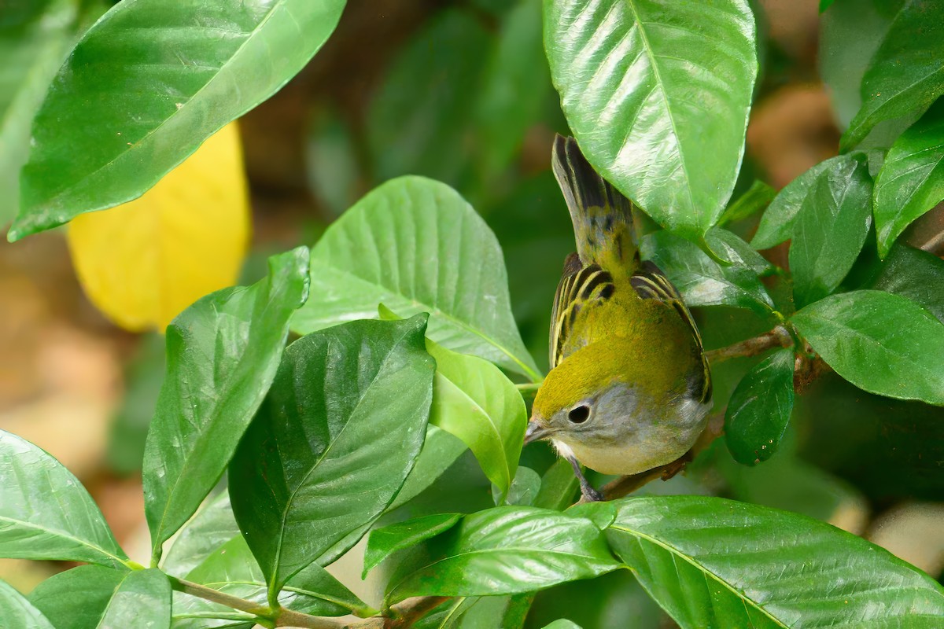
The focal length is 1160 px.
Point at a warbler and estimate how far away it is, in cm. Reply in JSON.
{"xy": [615, 342], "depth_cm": 33.0}
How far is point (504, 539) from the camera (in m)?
0.232
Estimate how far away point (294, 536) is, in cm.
24.0
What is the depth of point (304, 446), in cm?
24.1
